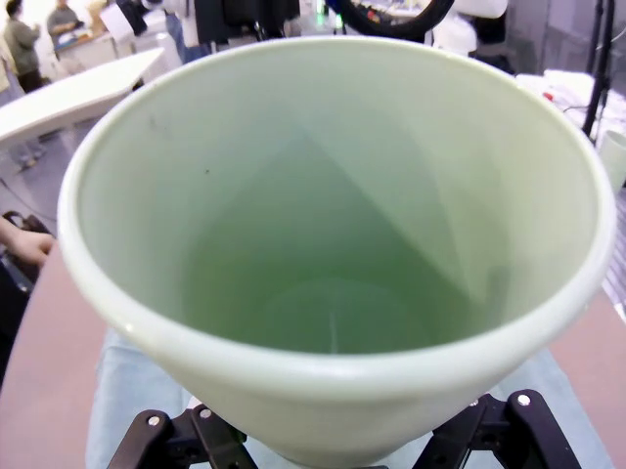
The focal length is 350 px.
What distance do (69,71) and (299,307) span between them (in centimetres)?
460.6

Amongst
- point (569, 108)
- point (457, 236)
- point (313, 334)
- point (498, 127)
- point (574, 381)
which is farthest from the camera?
point (569, 108)

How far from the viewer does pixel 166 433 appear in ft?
0.284

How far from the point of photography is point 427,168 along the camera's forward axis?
0.380ft

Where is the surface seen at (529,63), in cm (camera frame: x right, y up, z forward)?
(219.8, 178.5, 281.7)

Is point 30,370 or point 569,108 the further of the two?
point 569,108

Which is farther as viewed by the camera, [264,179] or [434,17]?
[434,17]

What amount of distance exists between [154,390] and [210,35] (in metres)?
0.253

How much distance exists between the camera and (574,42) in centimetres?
274.3

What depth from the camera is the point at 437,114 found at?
0.105m

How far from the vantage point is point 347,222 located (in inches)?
5.41

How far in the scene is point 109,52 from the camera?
126.68 inches

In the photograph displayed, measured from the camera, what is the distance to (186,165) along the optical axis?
0.101 meters

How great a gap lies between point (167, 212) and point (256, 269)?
49 mm

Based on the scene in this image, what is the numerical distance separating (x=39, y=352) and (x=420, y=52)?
367 millimetres

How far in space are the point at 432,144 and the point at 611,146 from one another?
67.8 centimetres

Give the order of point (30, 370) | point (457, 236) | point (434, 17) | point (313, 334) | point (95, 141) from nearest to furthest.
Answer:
point (95, 141) → point (457, 236) → point (313, 334) → point (30, 370) → point (434, 17)

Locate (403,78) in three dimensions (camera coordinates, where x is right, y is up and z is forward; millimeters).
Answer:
(30, 52, 105)

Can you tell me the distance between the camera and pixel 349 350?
0.482 feet

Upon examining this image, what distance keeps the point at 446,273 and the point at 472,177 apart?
0.124ft

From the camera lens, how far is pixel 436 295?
13.1cm

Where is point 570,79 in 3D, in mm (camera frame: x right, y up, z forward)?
(844, 522, 859)

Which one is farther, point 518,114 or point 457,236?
point 457,236
